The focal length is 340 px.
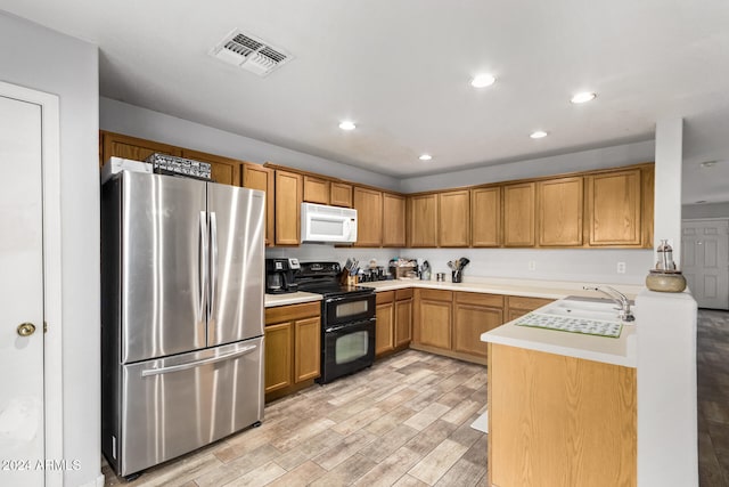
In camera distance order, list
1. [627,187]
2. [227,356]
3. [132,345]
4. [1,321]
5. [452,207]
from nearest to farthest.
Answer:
1. [1,321]
2. [132,345]
3. [227,356]
4. [627,187]
5. [452,207]

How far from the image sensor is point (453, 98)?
8.43 ft

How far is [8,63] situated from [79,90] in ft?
0.90

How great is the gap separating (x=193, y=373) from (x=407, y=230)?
3.63 metres

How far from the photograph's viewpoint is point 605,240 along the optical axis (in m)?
3.60

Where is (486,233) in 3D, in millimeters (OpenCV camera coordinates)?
(1597, -134, 4441)

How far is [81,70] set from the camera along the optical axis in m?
1.90

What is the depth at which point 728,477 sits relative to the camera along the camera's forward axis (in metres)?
2.09

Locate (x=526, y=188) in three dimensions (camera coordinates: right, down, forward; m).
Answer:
(1.97, -0.66, 4.13)

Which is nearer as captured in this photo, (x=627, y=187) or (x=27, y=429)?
(x=27, y=429)

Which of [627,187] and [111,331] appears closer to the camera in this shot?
[111,331]

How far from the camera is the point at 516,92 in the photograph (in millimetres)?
2459

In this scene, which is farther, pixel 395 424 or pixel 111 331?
pixel 395 424

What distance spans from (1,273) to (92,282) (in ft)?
1.20

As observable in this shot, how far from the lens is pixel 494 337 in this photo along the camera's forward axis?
1858mm

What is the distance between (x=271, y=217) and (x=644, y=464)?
311cm

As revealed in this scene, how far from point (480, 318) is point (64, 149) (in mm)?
3969

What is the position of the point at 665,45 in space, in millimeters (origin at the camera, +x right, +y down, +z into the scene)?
(1633, -1074, 1846)

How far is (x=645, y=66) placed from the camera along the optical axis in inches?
81.8

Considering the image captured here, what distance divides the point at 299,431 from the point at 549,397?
5.82 feet

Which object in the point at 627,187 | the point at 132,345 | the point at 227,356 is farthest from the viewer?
the point at 627,187

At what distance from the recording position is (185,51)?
197 cm

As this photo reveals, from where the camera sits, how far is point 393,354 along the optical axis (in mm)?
4410
